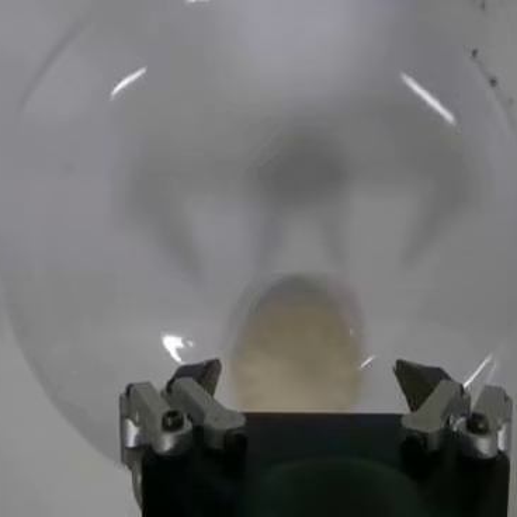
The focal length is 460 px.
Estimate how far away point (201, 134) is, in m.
0.282
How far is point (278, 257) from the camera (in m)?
0.291
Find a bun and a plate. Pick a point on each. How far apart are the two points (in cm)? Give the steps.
Bun: at (295, 351), depth ≈ 29.2 cm
Plate: at (115, 253), depth ≈ 28.1 cm
Difference in the image plane ≈ 12.7 cm
Depth difference = 29.2 - 28.1 = 1.1 cm
Distance = √(difference in the image plane² + depth difference²) = √(12.7² + 1.1²) = 12.7 cm
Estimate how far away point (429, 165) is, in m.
0.294
